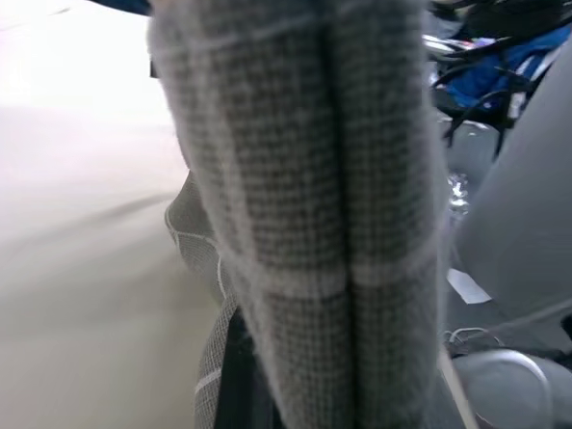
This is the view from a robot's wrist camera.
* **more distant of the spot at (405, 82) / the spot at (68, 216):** The spot at (68, 216)
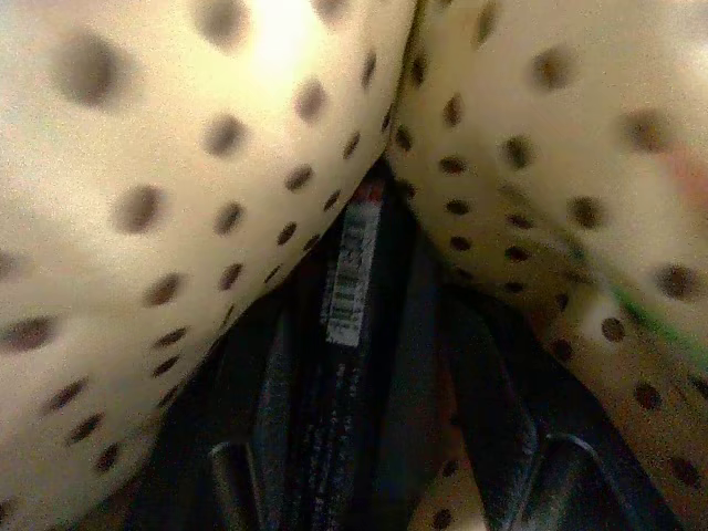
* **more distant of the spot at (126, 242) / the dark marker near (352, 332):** The dark marker near (352, 332)
